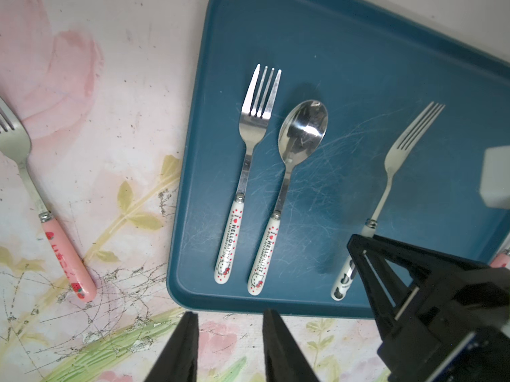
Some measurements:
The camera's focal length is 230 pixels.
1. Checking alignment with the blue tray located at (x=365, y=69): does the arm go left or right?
right
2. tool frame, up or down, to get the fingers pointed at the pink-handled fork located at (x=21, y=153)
up
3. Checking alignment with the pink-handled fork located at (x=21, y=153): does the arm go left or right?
left
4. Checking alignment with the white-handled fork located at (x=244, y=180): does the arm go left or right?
right
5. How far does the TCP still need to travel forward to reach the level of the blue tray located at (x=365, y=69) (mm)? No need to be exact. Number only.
144
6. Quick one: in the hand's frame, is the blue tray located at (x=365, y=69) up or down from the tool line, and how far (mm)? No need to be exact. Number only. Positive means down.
-92
